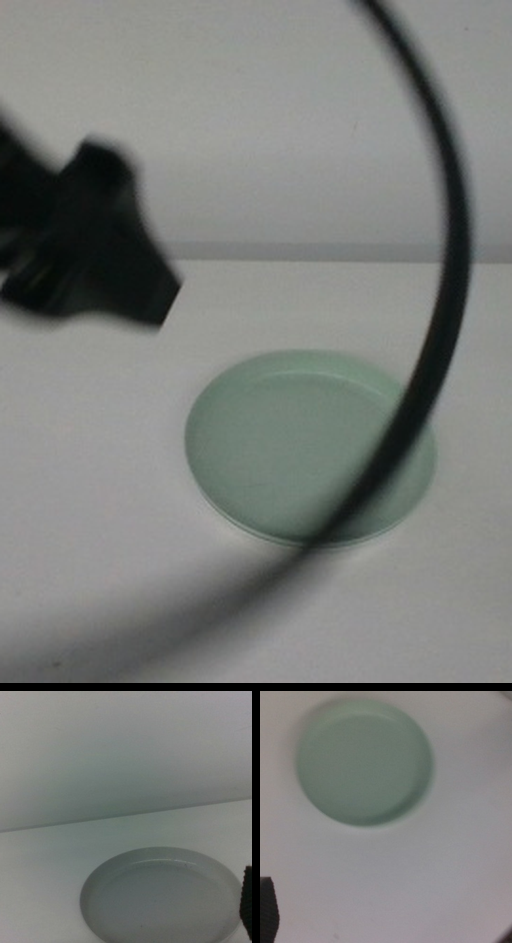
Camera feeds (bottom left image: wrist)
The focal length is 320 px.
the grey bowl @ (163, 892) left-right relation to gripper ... Right.
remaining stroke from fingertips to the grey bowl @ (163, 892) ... 25.1 cm.
